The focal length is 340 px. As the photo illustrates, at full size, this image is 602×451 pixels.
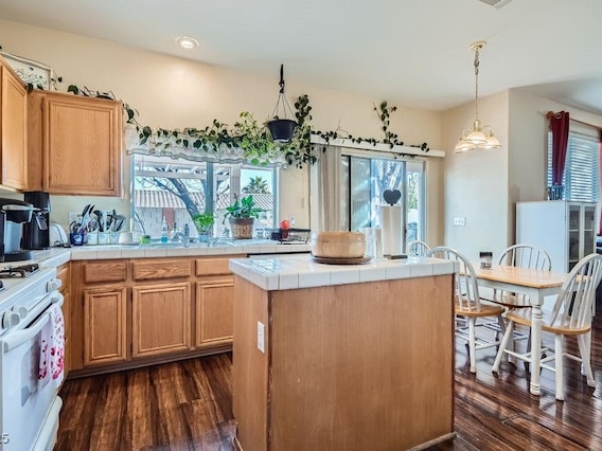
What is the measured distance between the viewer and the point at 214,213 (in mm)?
3592

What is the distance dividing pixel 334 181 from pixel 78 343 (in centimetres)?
299

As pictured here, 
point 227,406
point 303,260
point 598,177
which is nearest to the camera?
point 303,260

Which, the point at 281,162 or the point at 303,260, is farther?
the point at 281,162

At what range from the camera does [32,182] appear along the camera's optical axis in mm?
2523

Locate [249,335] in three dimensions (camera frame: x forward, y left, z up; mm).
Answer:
(1545, 234, -496)

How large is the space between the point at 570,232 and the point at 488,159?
1.25 metres

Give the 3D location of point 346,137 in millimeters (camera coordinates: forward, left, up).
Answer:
(4320, -557, 1105)

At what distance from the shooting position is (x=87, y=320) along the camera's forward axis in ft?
7.87

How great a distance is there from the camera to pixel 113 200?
308 centimetres

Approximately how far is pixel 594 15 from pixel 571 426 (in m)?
2.98

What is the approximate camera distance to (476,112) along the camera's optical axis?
4.55 meters

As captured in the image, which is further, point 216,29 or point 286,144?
point 286,144

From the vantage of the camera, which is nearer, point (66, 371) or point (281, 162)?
point (66, 371)

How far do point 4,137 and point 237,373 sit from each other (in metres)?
2.14

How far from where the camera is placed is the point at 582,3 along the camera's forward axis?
8.62 ft

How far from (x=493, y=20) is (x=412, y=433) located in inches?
120

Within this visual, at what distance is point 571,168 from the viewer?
17.0ft

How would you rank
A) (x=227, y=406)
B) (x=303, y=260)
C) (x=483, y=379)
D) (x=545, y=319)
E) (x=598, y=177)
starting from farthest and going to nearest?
(x=598, y=177), (x=545, y=319), (x=483, y=379), (x=227, y=406), (x=303, y=260)

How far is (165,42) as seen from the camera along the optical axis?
10.1 feet

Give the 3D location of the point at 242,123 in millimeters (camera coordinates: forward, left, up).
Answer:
(3684, 639, 1103)

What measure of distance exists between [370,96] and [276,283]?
3.82 m

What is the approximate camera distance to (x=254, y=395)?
148cm
